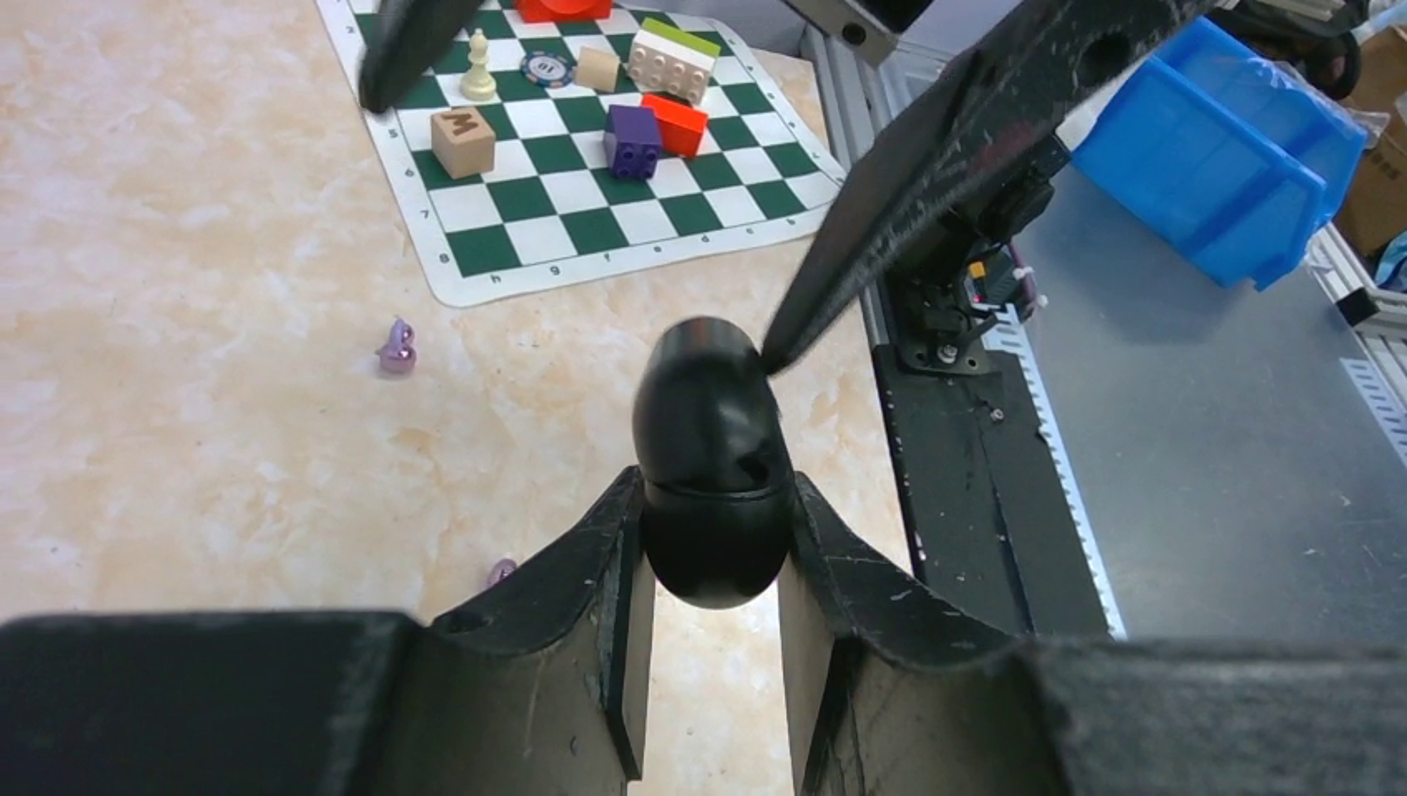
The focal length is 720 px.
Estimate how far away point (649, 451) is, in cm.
10.6
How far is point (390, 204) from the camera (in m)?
0.444
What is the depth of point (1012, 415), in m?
0.490
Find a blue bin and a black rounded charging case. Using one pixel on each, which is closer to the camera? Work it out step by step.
Blue bin: pixel (1230, 150), depth ≈ 58.1 cm
Black rounded charging case: pixel (710, 466), depth ≈ 10.1 cm
Comparison: 10.1 < 58.1
Closer: black rounded charging case
